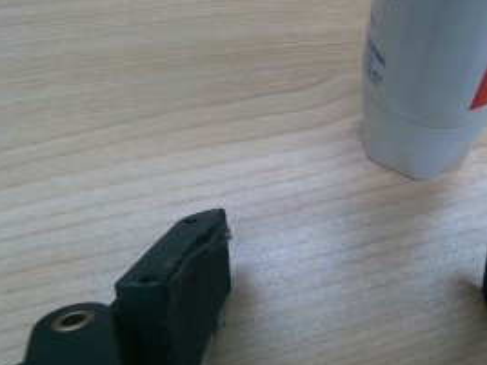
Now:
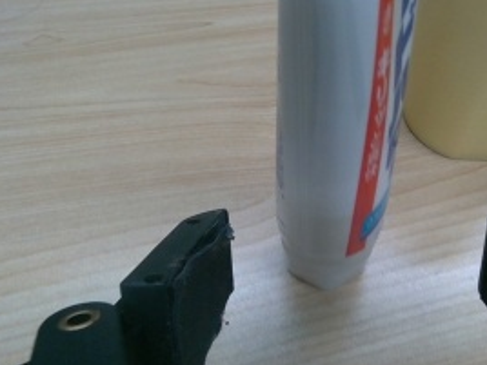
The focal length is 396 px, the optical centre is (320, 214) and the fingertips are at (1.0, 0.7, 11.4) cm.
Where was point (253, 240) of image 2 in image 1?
[315, 124]
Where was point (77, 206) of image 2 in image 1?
[97, 88]
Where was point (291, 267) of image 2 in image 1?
[372, 153]
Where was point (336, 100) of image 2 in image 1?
out of view
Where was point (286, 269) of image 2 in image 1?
[364, 156]
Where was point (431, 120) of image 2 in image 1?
out of view
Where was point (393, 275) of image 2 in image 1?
out of view
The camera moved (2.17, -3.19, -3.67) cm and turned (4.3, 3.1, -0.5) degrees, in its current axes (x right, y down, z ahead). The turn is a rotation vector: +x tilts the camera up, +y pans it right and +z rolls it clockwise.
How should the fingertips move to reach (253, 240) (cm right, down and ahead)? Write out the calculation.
In image 1: (315, 124)
Lens distortion: small
Corrected for the turn = (315, 124) rotated by (-4.3, -3.1, 0.5) degrees = (294, 155)
Disparity in y = 155 - 240 = -85 px
Pixels from centre = 155 - 214 = -59 px
Depth = (focal length * move down - pixels from centre * move ahead) / disparity = (396 * (-3.19) - (-59) * (-3.67)) / (-85) = (-1263.24 - 216.53) / (-85) = -1479.77 / (-85) = 17.4 cm
Right of the camera = (x - centre x) * depth / focal length = (253 - 320) * 17.4 / 396 = -2.9 cm
Down from the camera = (y - centre y) * depth / focal length = (240 - 214) * 17.4 / 396 = 1.1 cm
Offset = (right, down, depth) - fingertips = (-2.9, 1.1, 17.4) - (1.0, 0.7, 11.4) = (-3.9, 0.4, 6.0) cm
Between the fingers? no
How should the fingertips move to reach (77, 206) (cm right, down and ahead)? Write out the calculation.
In image 1: (97, 88)
Lens distortion: small
Corrected for the turn = (97, 88) rotated by (-4.3, -3.1, 0.5) degrees = (74, 114)
Disparity in y = 114 - 206 = -92 px
Pixels from centre = 114 - 214 = -100 px
Depth = (focal length * move down - pixels from centre * move ahead) / disparity = (396 * (-3.19) - (-100) * (-3.67)) / (-92) = (-1263.24 - 367) / (-92) = -1630.24 / (-92) = 17.7 cm
Right of the camera = (x - centre x) * depth / focal length = (77 - 320) * 17.7 / 396 = -10.9 cm
Down from the camera = (y - centre y) * depth / focal length = (206 - 214) * 17.7 / 396 = -0.4 cm
Offset = (right, down, depth) - fingertips = (-10.9, -0.4, 17.7) - (1.0, 0.7, 11.4) = (-11.9, -1.1, 6.3) cm
Between the fingers? no
